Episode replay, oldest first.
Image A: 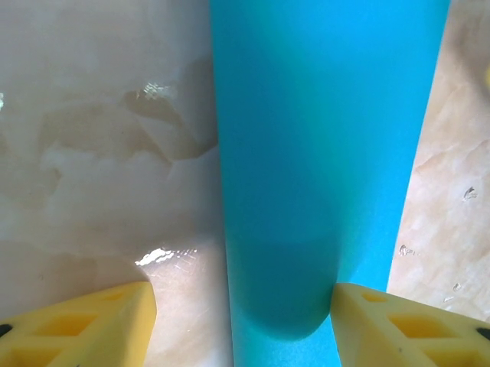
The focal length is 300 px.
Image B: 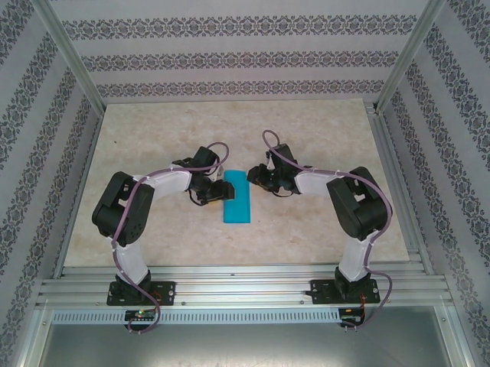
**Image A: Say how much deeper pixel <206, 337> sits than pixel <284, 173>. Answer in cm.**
about 3 centimeters

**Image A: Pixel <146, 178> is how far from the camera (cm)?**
about 8 centimeters

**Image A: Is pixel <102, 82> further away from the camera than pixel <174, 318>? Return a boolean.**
false

